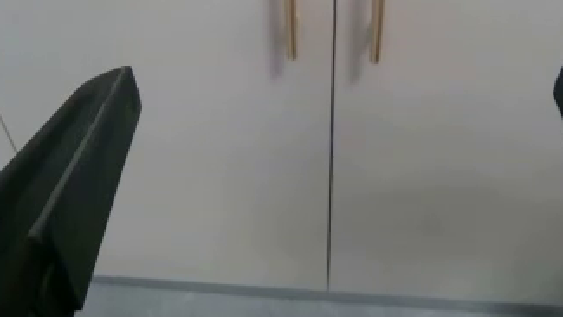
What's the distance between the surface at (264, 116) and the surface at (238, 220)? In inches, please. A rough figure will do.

7

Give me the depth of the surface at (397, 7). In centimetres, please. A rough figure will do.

50

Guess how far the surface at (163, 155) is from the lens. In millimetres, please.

682

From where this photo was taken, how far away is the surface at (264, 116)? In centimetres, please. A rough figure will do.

62

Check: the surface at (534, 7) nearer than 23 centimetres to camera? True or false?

false

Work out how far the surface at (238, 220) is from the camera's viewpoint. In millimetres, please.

757

